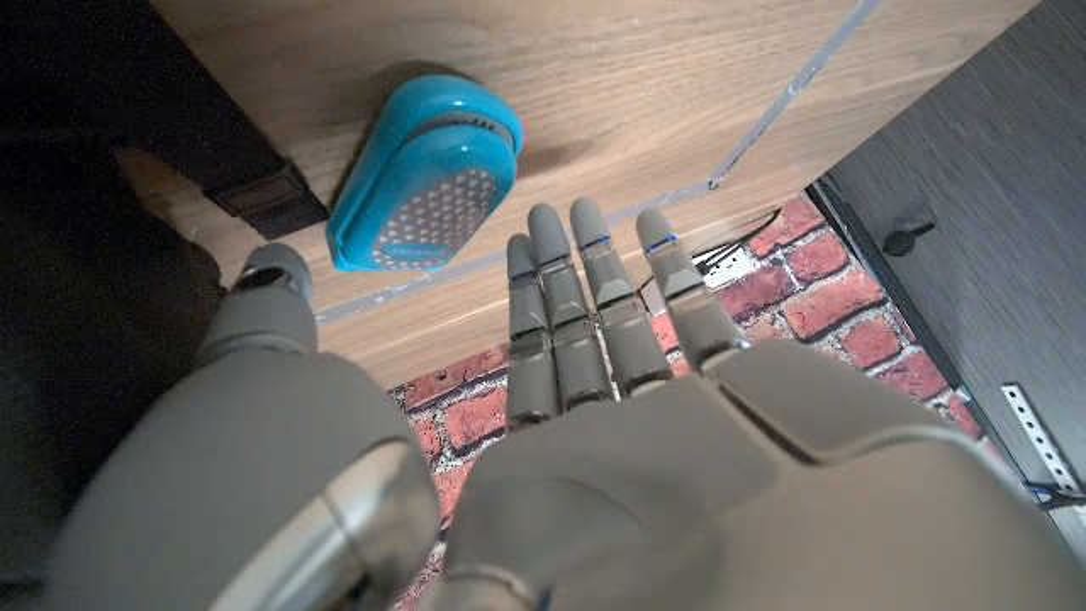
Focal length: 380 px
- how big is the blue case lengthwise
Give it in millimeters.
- 76 millimeters
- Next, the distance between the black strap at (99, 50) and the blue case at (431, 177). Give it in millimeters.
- 77 millimeters
